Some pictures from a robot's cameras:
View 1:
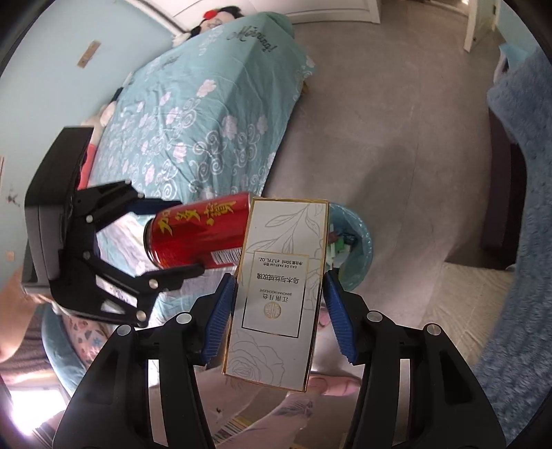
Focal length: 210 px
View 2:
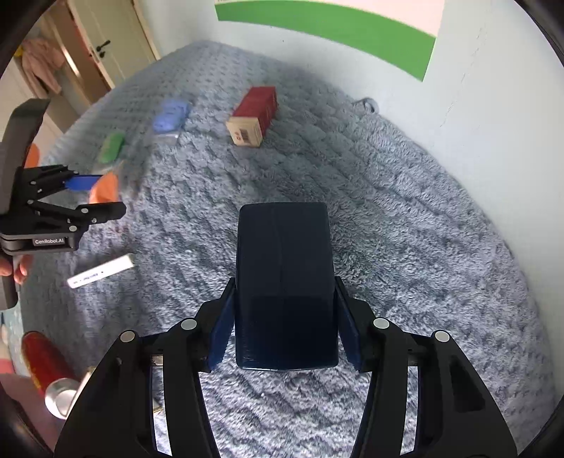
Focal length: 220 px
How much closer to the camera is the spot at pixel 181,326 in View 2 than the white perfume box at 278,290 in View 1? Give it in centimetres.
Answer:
4.1 centimetres.
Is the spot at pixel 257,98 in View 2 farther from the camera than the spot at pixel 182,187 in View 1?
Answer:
No.
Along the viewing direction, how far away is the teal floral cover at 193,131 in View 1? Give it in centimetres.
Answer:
51.3 centimetres.
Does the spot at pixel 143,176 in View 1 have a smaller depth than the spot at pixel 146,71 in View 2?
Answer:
No.
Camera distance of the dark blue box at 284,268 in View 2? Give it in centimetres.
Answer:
10.8 centimetres.
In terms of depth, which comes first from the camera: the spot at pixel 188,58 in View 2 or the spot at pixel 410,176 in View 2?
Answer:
The spot at pixel 410,176 in View 2.
